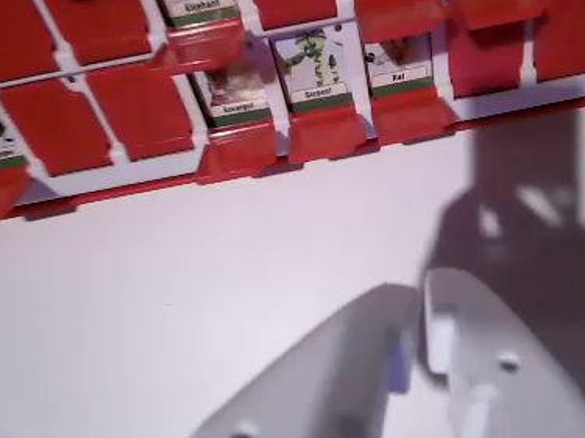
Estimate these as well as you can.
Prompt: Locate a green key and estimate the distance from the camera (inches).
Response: I can't answer that: there isn't a green key in the photo.

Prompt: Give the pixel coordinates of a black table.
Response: I don't see the black table anywhere in the frame.

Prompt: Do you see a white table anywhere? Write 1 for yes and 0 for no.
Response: 1

